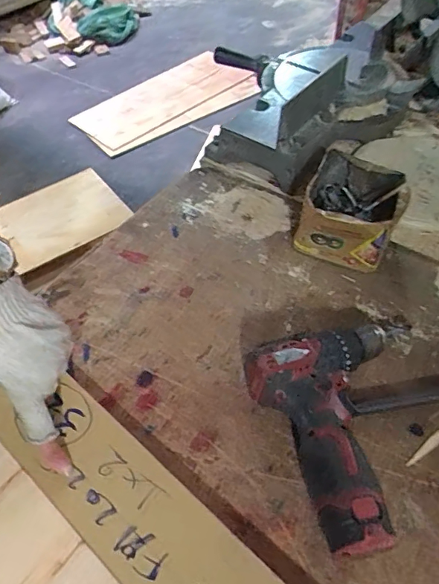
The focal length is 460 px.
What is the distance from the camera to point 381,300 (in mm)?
527

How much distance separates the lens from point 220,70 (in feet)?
6.462

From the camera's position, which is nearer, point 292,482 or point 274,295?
point 292,482

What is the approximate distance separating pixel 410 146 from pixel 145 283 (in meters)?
0.429

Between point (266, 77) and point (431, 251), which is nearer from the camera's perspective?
point (431, 251)

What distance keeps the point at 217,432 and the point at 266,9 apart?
254.9cm

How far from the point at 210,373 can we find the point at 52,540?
8.04 inches

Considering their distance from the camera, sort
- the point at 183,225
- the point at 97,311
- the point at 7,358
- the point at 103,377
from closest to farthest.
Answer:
the point at 7,358
the point at 103,377
the point at 97,311
the point at 183,225

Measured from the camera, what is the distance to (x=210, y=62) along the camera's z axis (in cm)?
204.4

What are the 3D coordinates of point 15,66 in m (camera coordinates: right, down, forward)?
(-1.071, -1.184, 2.416)

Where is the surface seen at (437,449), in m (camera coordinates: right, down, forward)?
(0.202, 0.146, 0.427)

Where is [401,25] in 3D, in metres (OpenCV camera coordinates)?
(0.272, -0.399, 0.689)

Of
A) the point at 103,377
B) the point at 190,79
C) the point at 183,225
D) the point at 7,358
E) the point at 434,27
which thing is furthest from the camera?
the point at 190,79

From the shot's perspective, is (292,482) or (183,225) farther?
(183,225)

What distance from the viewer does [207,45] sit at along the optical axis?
224.5cm

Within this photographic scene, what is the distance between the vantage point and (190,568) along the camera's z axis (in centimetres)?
35.7

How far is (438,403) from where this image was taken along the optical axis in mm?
449

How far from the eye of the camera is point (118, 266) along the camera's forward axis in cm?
58.4

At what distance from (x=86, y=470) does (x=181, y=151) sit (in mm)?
1622

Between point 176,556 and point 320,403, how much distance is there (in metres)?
0.172

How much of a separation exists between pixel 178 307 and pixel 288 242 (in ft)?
0.539

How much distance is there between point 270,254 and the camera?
1.901ft

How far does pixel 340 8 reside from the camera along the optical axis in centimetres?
198.2
